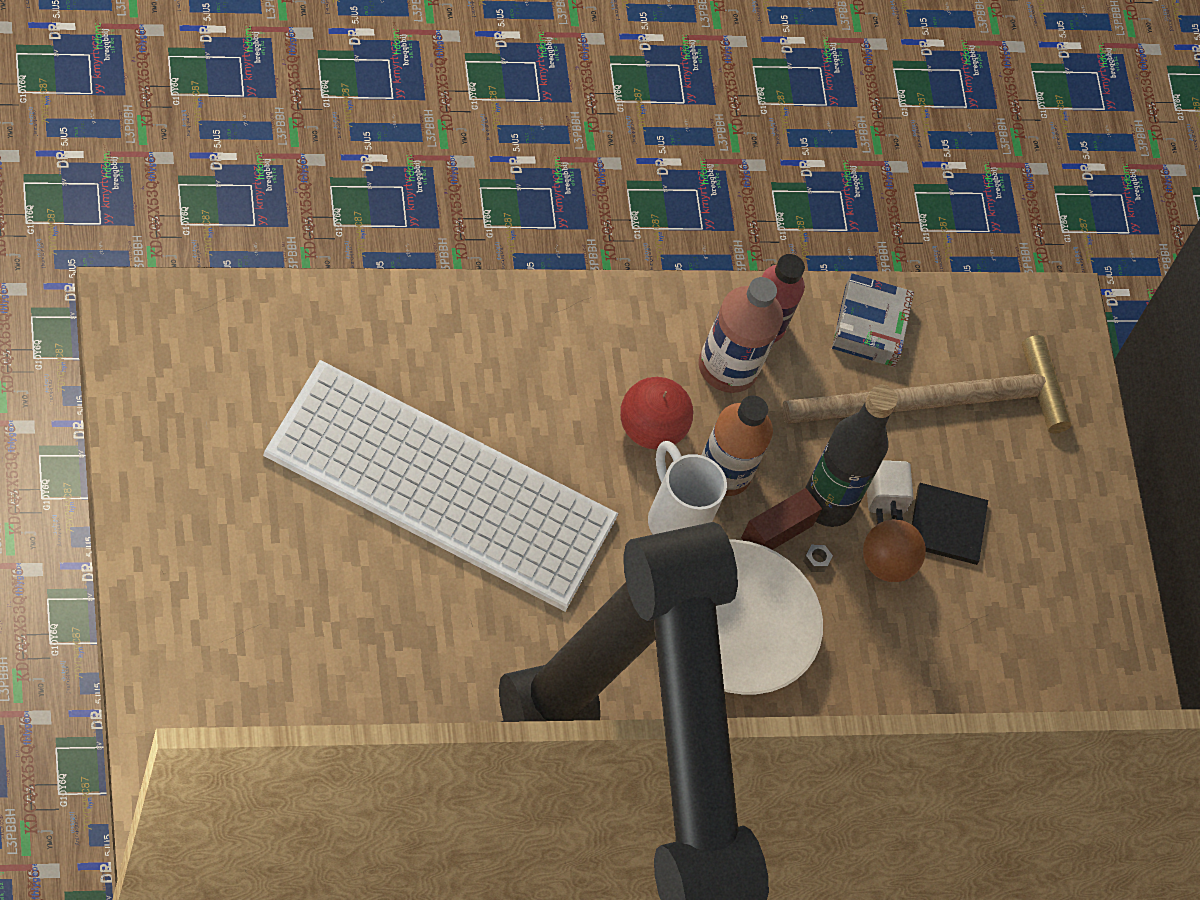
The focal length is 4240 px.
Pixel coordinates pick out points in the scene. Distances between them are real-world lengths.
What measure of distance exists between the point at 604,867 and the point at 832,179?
165.0 centimetres

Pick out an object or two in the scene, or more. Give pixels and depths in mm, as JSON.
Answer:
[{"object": "tile", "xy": [950, 522], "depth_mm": 4582}, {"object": "hammer", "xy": [956, 393], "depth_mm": 4645}]

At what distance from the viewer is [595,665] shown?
397.4 cm

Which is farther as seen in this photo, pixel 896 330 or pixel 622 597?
pixel 896 330

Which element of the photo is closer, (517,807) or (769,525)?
(517,807)

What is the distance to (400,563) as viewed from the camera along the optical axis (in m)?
4.43

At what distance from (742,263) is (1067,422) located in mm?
922

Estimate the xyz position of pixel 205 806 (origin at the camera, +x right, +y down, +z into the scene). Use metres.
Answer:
(-0.364, 0.329, 3.915)

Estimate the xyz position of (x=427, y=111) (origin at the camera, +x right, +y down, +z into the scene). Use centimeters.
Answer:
(-22.4, -43.9, 550.8)

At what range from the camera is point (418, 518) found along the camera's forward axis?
4.45 meters

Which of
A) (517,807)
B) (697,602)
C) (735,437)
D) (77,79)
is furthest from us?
(77,79)

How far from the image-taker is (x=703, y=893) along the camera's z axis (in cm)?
371.7

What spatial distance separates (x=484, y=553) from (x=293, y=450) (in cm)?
22.9

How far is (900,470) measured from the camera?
14.971 feet

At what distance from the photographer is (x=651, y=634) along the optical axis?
3860mm

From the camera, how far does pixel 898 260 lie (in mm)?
5543

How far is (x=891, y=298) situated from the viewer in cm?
468.4

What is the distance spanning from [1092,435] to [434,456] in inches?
29.36
